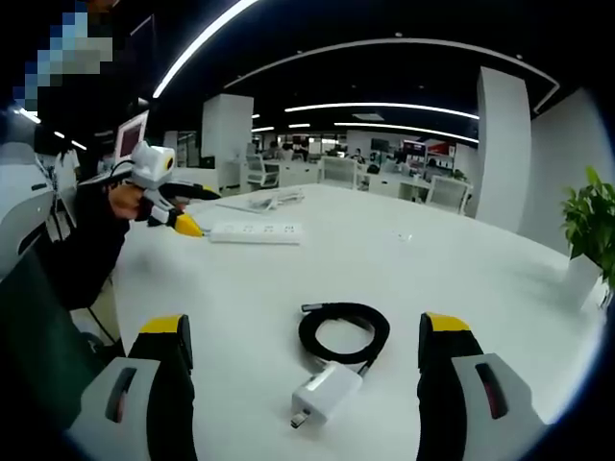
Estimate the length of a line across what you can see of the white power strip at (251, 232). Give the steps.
Physical size: about 21.5 cm
Opposite edges: (210, 231), (302, 234)
Apparent size = sqrt((302 - 210)^2 + (234 - 231)^2) = 92 px
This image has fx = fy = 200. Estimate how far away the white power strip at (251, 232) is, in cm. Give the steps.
Distance = focal length * physical size / apparent size = 200 * 21.5 / 92 = 46.7 cm
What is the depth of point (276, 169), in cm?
352.5
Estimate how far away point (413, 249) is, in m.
0.453
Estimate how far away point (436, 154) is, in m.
4.319
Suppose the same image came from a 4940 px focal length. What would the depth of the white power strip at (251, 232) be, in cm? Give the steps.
Distance = focal length * physical size / apparent size = 4940 * 21.5 / 92 = 1154.5 cm
